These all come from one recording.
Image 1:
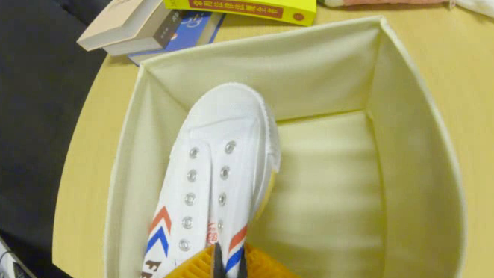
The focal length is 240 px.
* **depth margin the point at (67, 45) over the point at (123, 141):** 0.469 metres.
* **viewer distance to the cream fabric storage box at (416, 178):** 0.133 metres.
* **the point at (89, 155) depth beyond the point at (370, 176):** 0.162 metres.
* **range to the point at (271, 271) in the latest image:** 0.101 metres.
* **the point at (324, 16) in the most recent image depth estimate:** 0.360 metres.
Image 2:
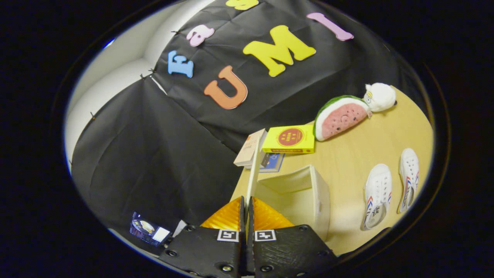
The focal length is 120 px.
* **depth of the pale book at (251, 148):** 0.749 metres.
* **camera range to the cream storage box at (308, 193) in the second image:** 0.373 metres.
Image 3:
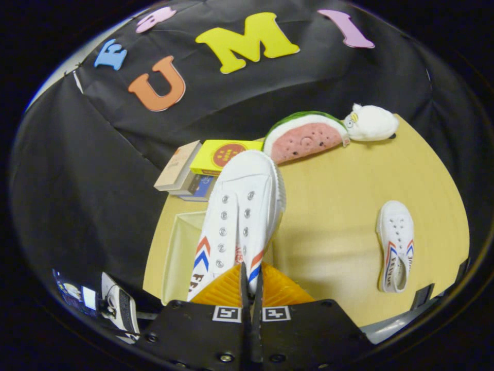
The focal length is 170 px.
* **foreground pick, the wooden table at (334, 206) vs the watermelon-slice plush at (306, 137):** The wooden table.
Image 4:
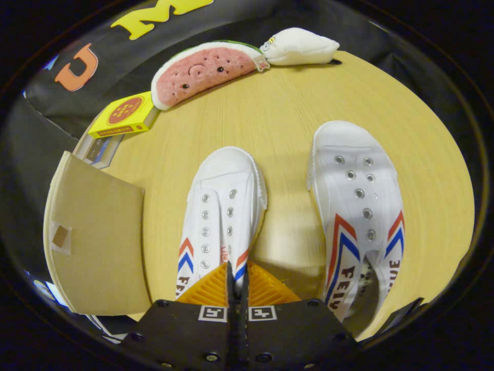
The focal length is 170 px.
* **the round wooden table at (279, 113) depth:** 0.237 metres.
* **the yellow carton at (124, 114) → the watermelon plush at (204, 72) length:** 0.276 metres.
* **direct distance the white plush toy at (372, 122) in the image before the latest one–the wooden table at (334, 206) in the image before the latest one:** 0.328 metres.
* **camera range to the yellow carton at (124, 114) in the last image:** 0.340 metres.
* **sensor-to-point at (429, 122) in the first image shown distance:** 0.105 metres.
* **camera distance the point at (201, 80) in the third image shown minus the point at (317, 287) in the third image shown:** 0.329 metres.
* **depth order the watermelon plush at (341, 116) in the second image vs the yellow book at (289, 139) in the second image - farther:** The yellow book.
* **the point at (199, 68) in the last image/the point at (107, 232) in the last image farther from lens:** The point at (199, 68) in the last image.
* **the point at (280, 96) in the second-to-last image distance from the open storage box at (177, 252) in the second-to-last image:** 0.764 metres.
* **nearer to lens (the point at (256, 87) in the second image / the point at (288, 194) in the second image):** The point at (288, 194) in the second image.
